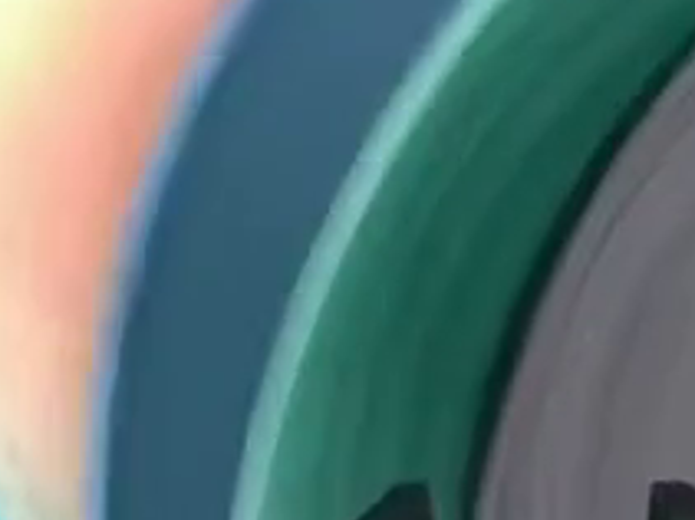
Prompt: Guess how far the blue plate at (199, 304) is from the lens.
A: 378 millimeters
B: 134 millimeters
C: 225 millimeters
D: 636 millimeters
Response: B: 134 millimeters

Prompt: Give the depth of the point at (37, 189) relative to the camera.
A: 290 millimeters
B: 148 millimeters
C: 38 millimeters
D: 75 millimeters
Response: B: 148 millimeters

Prompt: Guess how far the point at (505, 498) is from the lens.
A: 152 millimeters
B: 237 millimeters
C: 368 millimeters
Response: A: 152 millimeters

Prompt: If you stretched a string from the point at (103, 445) straight to the blue plate at (199, 304), how long would it be?
A: 45 millimeters
B: 14 millimeters
C: 8 millimeters
D: 25 millimeters
Response: D: 25 millimeters

Prompt: Tell me if the point at (103, 445) is nearer to the camera than 70 millimeters.
A: Yes
B: No
Response: B: No

Prompt: Tell me the distance from the camera to the point at (238, 87).
A: 267 millimeters
B: 136 millimeters
C: 69 millimeters
D: 35 millimeters
Response: B: 136 millimeters

